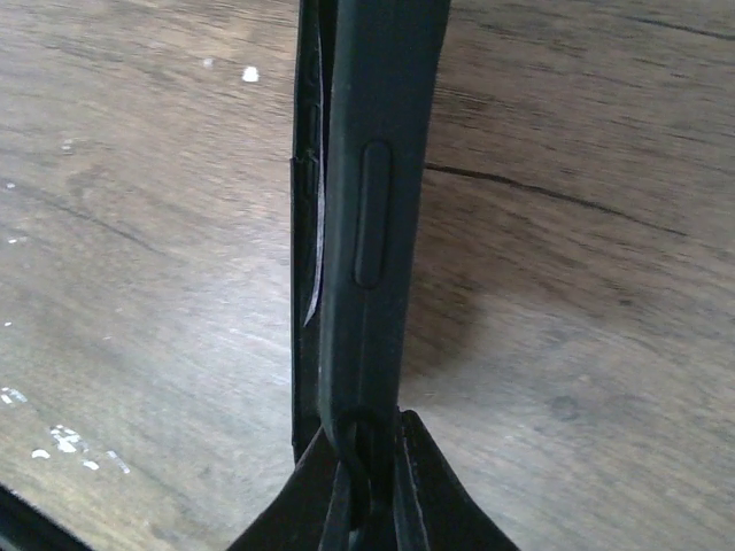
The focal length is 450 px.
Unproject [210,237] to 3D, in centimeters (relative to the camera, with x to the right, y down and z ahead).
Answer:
(-5.7, -1.4, 16.5)

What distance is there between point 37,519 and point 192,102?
28.1cm

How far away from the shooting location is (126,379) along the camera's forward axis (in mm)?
205

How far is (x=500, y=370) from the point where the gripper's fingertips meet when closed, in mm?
54

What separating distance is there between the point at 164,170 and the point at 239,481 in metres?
0.132

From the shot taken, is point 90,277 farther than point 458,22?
Yes

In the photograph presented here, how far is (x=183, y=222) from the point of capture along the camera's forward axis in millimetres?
168

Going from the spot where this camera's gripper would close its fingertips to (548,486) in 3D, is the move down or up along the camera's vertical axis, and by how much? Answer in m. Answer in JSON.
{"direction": "down", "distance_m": 0.030}

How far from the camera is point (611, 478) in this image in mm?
127

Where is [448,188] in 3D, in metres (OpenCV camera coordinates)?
(0.023, -0.024, 0.126)

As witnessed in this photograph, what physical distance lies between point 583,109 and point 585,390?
7.5 centimetres

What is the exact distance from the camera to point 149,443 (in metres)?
0.210

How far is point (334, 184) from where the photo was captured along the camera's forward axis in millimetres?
53

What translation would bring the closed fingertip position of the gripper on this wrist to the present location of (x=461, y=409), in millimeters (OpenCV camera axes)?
(29, 8, 46)

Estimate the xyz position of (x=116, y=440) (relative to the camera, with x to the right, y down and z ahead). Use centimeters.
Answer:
(-12.3, 8.2, 22.0)

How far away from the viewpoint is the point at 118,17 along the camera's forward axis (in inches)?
6.19

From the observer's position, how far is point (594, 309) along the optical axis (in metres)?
0.118

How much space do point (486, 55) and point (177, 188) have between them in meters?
0.116

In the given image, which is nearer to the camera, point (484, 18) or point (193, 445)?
point (484, 18)

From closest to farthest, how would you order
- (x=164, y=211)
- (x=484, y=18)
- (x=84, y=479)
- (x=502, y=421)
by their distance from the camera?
(x=484, y=18) < (x=502, y=421) < (x=164, y=211) < (x=84, y=479)

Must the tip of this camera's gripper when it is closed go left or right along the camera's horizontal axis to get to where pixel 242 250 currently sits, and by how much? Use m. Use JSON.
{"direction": "left", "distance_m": 0.045}

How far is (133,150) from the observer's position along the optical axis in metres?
0.170

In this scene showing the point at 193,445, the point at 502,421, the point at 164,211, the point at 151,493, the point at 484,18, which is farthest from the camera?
the point at 151,493

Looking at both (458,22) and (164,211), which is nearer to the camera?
(458,22)

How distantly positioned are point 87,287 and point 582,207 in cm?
20.1

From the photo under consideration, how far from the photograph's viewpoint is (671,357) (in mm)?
114

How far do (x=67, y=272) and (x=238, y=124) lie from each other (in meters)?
0.120
